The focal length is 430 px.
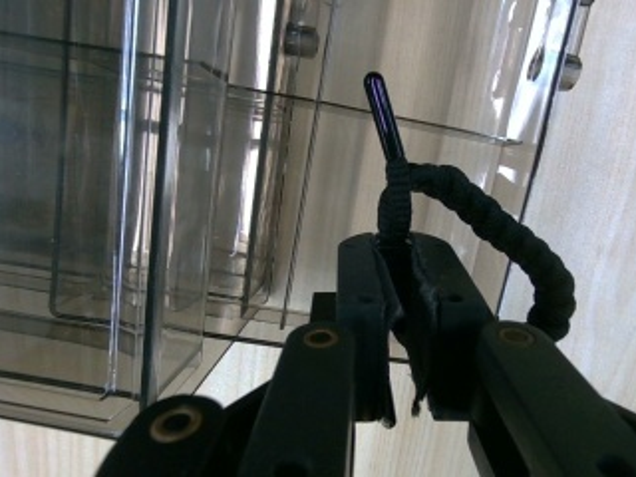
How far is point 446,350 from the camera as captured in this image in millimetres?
76

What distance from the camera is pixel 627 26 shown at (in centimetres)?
15.9

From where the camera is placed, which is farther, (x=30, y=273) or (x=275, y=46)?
(x=30, y=273)

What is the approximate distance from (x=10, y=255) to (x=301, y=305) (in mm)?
132

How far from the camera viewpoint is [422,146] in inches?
6.94

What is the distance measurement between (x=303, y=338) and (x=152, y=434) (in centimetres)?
2.5

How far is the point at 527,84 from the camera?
166mm

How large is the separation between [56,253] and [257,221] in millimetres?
92

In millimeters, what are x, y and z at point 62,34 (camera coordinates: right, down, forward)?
(-104, -84, 186)

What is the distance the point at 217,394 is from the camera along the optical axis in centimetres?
20.8

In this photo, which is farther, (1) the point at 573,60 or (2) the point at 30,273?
(2) the point at 30,273

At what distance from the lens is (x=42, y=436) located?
22.5 cm

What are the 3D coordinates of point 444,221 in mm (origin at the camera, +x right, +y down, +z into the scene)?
(54, -7, 181)

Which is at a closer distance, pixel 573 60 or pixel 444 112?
pixel 573 60

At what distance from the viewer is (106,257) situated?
19.9 centimetres

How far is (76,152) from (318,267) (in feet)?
0.38

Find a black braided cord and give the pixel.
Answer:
[489, 223]

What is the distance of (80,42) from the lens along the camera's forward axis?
7.29 inches
